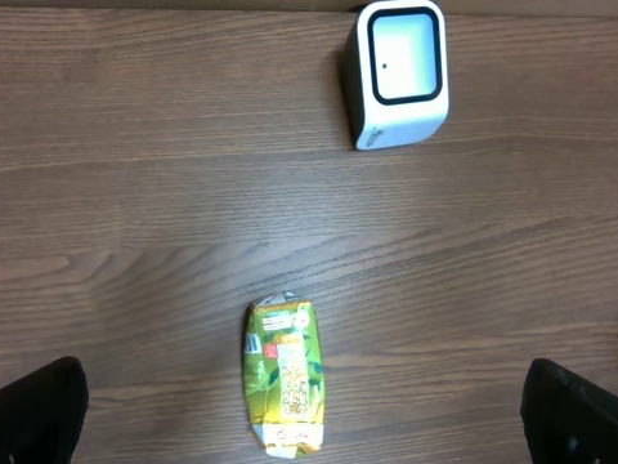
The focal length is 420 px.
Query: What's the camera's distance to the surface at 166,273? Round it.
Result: approx. 40 centimeters
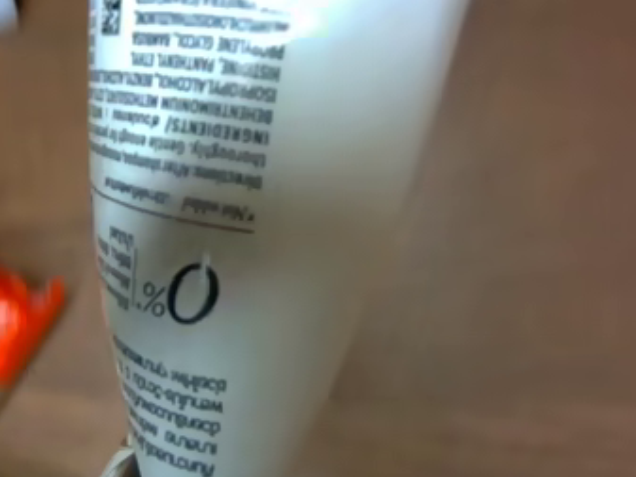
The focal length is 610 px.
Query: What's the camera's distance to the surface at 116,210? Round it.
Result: approx. 6 centimeters
